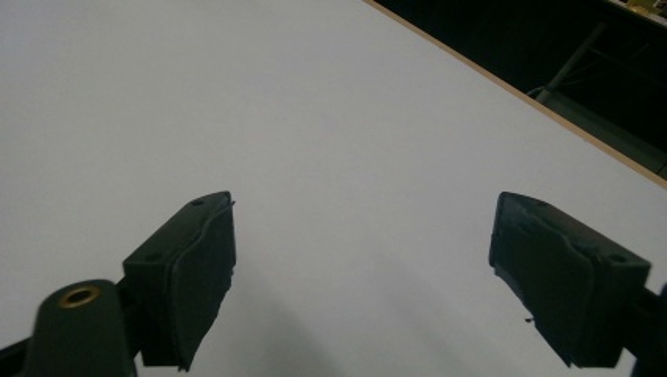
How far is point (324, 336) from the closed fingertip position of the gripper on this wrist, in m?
0.059

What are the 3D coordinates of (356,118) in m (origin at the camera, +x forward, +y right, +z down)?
(0.257, 0.018, -0.052)

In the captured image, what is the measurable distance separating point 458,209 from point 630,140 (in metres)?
1.558

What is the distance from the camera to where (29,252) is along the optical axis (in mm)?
124

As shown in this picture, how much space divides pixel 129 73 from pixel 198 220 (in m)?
0.186

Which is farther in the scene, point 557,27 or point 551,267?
point 557,27

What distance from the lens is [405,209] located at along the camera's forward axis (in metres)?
0.203

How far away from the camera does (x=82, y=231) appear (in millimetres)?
135

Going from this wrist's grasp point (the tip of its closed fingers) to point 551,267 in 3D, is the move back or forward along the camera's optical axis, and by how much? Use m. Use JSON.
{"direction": "back", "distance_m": 0.036}

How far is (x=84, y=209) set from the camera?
142 millimetres

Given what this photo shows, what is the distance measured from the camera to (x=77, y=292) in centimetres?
6.1

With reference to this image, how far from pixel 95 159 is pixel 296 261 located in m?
0.107

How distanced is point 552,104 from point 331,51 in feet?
4.907

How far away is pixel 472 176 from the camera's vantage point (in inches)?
9.78

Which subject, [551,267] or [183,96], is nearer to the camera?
[551,267]

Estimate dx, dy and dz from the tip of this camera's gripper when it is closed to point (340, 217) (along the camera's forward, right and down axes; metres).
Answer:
(0.070, -0.005, 0.009)

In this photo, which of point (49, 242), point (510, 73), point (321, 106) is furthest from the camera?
point (510, 73)

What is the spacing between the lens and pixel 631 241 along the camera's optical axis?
250 millimetres

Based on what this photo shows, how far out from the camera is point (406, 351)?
0.466 ft

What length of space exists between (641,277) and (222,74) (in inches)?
9.72

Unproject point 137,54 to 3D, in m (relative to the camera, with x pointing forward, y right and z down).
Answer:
(0.231, -0.133, -0.091)

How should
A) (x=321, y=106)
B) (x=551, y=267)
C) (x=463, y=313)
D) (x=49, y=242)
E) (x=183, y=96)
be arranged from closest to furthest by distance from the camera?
1. (x=551, y=267)
2. (x=49, y=242)
3. (x=463, y=313)
4. (x=183, y=96)
5. (x=321, y=106)

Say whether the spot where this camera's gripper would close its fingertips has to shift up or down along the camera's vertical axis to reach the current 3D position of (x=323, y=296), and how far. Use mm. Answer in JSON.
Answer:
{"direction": "down", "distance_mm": 40}

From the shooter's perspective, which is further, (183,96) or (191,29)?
(191,29)

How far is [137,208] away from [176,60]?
5.33 inches

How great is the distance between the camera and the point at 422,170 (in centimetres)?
23.5

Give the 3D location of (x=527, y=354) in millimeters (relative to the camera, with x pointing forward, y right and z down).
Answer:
(157, 90, 77)
